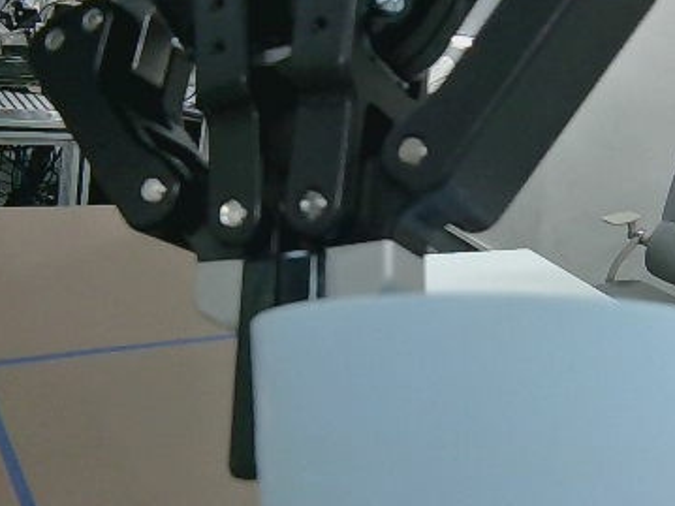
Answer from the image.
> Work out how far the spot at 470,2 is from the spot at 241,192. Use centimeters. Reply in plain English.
distance from the spot at 470,2 to the spot at 241,192 is roughly 6.1 cm
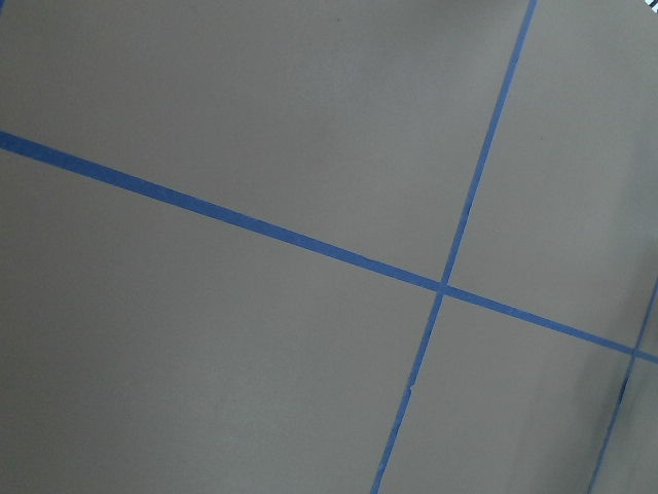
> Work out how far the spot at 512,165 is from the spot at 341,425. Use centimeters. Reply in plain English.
distance from the spot at 512,165 to the spot at 341,425 is roughly 31.0 cm
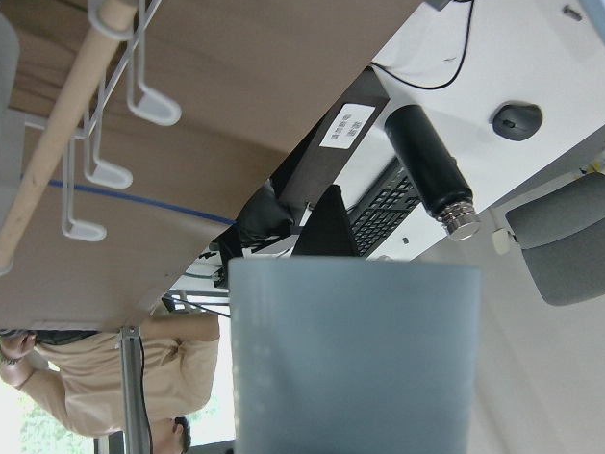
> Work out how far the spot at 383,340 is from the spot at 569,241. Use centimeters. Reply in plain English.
distance from the spot at 383,340 to the spot at 569,241 is roughly 193.6 cm
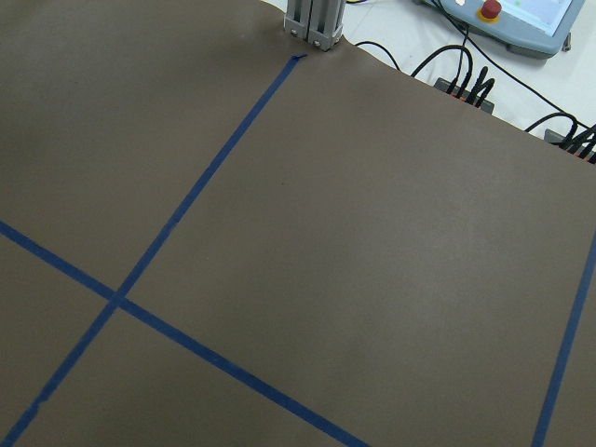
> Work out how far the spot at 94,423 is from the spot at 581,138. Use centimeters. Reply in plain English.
distance from the spot at 94,423 to the spot at 581,138 is roughly 64.6 cm
